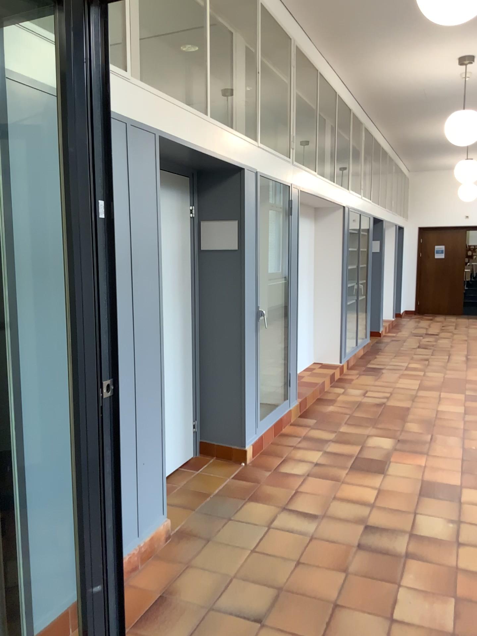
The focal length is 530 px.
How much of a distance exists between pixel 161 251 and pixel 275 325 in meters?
1.63

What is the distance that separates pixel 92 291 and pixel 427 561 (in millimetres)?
2231

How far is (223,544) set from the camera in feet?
9.27

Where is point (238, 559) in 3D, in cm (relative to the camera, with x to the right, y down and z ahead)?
(1, 126, 269)

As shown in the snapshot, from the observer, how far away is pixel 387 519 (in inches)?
121

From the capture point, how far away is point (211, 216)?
3855mm

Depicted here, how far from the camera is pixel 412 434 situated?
4508 mm

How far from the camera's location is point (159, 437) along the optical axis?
8.87ft

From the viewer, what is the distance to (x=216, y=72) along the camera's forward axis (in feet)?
10.9

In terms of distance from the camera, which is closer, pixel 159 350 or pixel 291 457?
pixel 159 350

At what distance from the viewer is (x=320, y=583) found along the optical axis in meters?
2.49

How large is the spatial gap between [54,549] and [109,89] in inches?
76.9

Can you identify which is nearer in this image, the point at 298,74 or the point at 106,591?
the point at 106,591

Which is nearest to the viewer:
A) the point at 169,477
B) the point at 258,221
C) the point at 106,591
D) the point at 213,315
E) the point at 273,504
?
the point at 106,591

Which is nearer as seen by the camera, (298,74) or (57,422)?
(57,422)

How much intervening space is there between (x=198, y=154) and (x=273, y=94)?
4.40 feet

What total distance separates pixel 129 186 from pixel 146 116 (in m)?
0.36

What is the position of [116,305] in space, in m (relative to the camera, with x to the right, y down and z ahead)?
(-0.56, -0.03, 2.45)

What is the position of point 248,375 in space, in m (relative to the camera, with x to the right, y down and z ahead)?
(0.08, 0.47, 3.90)

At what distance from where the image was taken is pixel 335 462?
3.92 m

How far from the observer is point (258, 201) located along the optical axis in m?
4.39

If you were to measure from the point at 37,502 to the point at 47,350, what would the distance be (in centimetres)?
58

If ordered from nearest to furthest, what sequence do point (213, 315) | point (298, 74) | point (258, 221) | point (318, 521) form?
point (318, 521) → point (213, 315) → point (258, 221) → point (298, 74)
